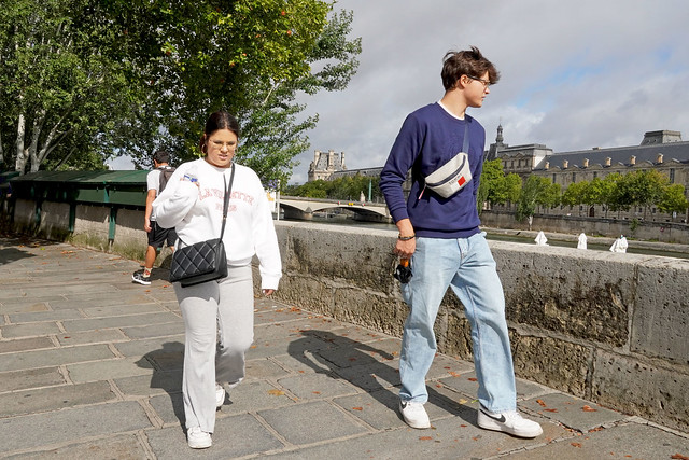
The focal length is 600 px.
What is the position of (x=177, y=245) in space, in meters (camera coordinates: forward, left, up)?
(2.78, 0.78, -0.07)

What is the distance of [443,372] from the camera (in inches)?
153

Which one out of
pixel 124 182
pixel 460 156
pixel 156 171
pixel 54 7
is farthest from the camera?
pixel 54 7

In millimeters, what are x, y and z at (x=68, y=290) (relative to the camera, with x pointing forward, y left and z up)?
(6785, 3141, -686)

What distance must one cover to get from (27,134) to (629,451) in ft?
113

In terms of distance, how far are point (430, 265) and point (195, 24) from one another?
35.2 ft

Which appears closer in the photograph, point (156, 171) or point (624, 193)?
point (156, 171)

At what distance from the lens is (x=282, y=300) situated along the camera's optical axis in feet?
20.6

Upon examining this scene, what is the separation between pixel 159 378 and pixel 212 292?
1.23m

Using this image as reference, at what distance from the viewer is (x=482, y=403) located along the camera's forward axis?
9.72ft

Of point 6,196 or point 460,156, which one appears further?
point 6,196

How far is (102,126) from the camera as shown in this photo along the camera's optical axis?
987 inches

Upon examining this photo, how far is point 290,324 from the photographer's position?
17.3ft

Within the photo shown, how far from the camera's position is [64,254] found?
34.1ft

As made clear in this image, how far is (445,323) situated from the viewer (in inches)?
170

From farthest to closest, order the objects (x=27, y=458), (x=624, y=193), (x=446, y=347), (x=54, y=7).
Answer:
(x=624, y=193) > (x=54, y=7) > (x=446, y=347) > (x=27, y=458)

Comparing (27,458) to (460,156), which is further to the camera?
(460,156)

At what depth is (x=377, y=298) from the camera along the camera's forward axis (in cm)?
503

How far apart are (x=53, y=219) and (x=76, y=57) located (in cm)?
1184

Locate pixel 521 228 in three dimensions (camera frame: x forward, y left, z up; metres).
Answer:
(79.06, -23.48, 0.14)

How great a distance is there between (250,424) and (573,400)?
5.94ft

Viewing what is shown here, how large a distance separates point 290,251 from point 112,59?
971cm

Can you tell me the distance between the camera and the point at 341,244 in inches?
215
